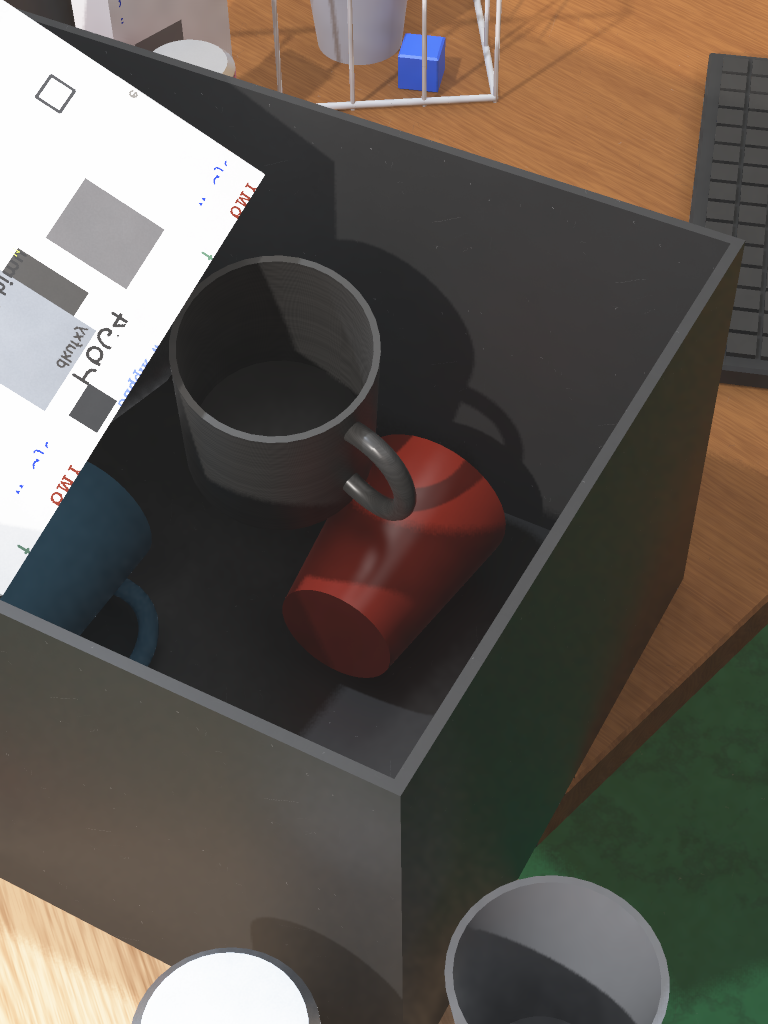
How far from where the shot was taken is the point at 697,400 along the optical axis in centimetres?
74.7

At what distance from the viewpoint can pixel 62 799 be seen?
67.8cm

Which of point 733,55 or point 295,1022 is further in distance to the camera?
point 733,55

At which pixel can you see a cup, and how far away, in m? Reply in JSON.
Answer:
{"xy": [393, 563], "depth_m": 0.796}

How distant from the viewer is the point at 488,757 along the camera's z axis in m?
0.634

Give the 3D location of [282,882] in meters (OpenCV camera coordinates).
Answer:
(-0.037, 0.134, 0.631)

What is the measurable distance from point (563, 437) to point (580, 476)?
0.025 m

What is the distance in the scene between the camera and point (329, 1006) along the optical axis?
0.689 meters

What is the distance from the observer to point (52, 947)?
2.467 ft

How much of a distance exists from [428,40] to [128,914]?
2.142 feet

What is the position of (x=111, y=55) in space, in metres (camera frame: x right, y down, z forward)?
(-0.128, -0.214, 0.818)

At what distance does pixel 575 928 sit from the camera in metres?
0.681

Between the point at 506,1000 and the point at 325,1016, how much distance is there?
74 millimetres

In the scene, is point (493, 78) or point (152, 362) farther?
point (493, 78)

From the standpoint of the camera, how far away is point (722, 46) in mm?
1189

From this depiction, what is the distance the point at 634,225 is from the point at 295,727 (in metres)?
0.280

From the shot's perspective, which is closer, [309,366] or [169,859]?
[169,859]

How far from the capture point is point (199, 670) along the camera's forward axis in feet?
2.769
